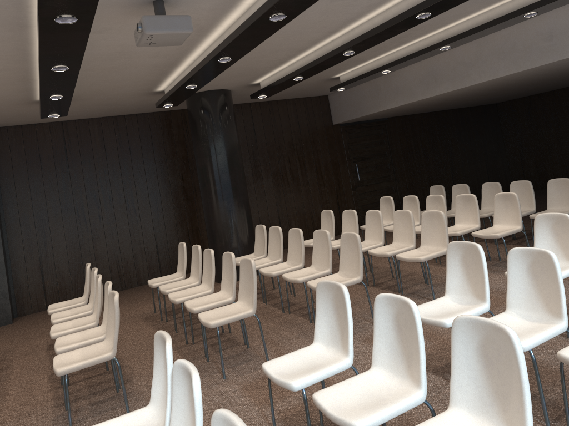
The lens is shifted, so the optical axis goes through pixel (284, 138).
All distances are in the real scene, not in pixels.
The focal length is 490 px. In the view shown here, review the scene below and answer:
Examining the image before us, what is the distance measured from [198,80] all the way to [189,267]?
15.2ft

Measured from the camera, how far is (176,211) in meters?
9.31

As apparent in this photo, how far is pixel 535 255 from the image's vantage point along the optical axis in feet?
10.5

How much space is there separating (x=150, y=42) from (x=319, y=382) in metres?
2.97

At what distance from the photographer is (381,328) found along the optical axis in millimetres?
2788

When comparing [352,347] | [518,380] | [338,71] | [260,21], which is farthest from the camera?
[338,71]

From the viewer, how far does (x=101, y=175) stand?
28.8 ft

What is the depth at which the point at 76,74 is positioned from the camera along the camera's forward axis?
4.71 meters

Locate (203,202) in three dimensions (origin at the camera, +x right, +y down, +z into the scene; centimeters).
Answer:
(-136, 109, 814)

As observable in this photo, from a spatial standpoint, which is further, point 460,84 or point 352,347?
point 460,84

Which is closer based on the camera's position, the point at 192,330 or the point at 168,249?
the point at 192,330

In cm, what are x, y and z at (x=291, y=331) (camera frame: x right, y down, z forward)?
(7, 202, 505)

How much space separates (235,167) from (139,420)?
5.51 m

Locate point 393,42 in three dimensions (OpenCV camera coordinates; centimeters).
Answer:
(152, -133, 678)

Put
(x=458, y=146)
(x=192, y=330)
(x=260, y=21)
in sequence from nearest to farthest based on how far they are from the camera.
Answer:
1. (x=260, y=21)
2. (x=192, y=330)
3. (x=458, y=146)

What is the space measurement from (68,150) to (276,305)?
4.86m

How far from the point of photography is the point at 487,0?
5450 millimetres

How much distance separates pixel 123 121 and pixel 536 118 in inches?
399

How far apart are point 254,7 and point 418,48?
3.52 meters

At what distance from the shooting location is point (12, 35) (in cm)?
404

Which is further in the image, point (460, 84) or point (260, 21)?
point (460, 84)

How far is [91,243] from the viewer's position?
28.1ft

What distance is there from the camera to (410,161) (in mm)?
11983
